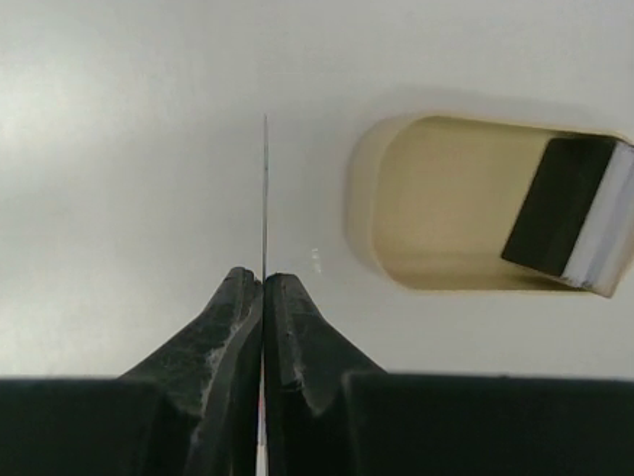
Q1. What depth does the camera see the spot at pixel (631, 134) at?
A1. 42.0 centimetres

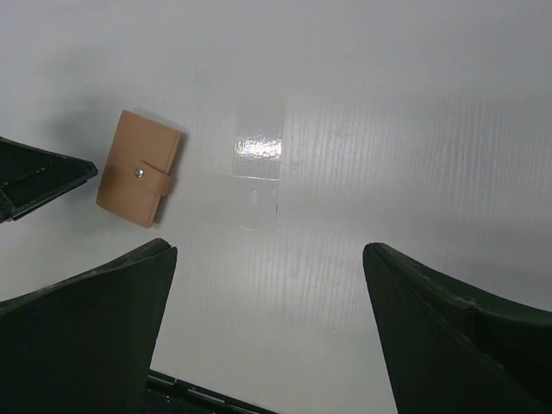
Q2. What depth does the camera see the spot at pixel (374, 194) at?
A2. 28.5 centimetres

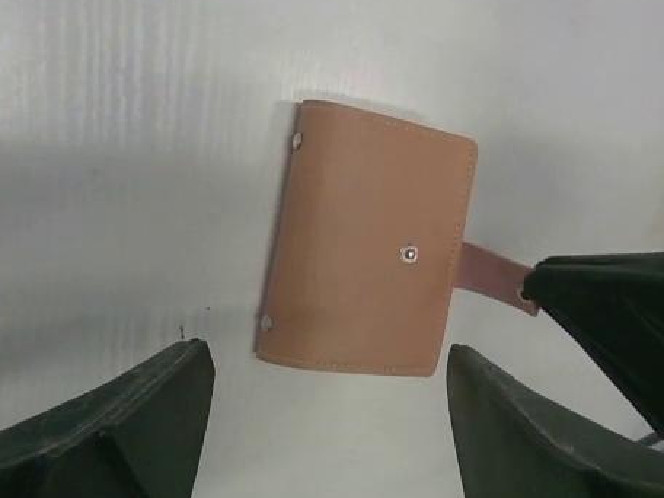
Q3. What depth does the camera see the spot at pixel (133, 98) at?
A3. 18.8 centimetres

